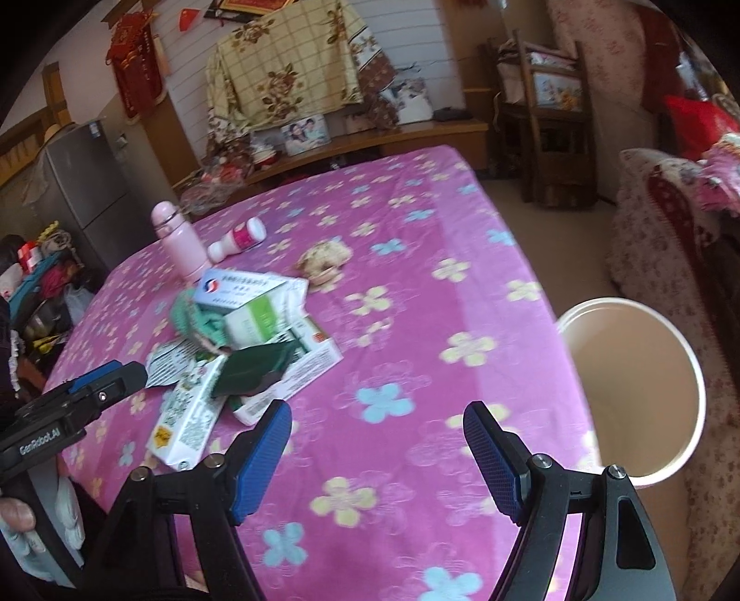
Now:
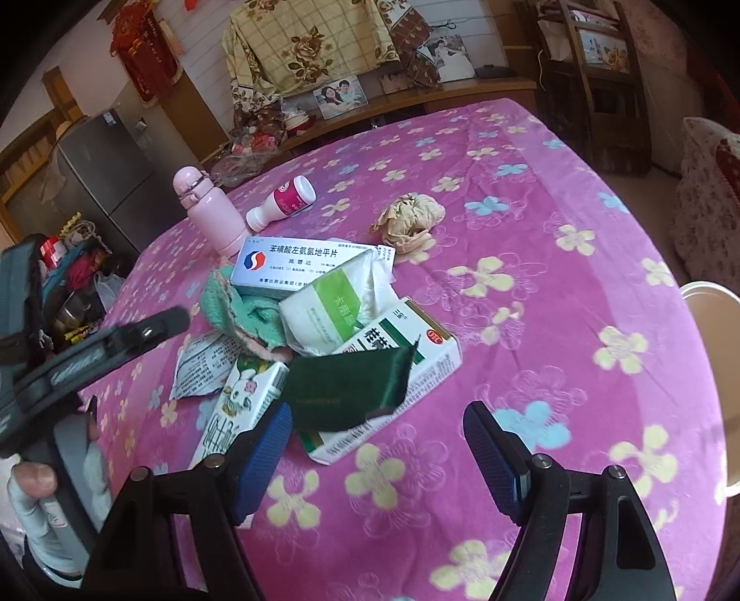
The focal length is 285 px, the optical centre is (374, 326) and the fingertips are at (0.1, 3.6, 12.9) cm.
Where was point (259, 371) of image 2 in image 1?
[209, 361]
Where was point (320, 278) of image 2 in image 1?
[252, 300]
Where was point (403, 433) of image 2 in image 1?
[299, 404]
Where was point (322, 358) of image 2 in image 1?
[245, 350]
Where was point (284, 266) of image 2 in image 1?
[230, 291]
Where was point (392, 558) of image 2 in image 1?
[285, 491]
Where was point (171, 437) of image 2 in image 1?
[139, 420]
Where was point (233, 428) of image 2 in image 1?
[188, 397]
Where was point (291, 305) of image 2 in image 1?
[232, 318]
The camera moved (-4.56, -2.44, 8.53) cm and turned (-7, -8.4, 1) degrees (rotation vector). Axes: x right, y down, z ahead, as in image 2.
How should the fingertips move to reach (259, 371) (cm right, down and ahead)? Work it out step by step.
Match in image 1: (209, 361)
Lens distortion: too large to triangulate
Depth ≈ 17.9 cm
Right of the camera ≈ -7.7 cm
Down from the camera ≈ 3.0 cm
From the fingertips = (right, down, depth) - fingertips = (-7.7, 3.0, 17.9) - (0.1, 3.6, 12.9) = (-7.8, -0.6, 5.0) cm
Between the fingers? no
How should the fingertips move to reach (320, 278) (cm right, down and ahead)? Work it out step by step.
Match in image 1: (252, 300)
Lens distortion: too large to triangulate
Depth ≈ 18.8 cm
Right of the camera = (x - centre x) × depth / focal length = (320 - 374) × 18.8 / 285 = -3.6 cm
Down from the camera = (y - centre y) × depth / focal length = (278 - 326) × 18.8 / 285 = -3.2 cm
From the fingertips = (right, down, depth) - fingertips = (-3.6, -3.2, 18.8) - (0.1, 3.6, 12.9) = (-3.7, -6.8, 5.9) cm
Between the fingers? no
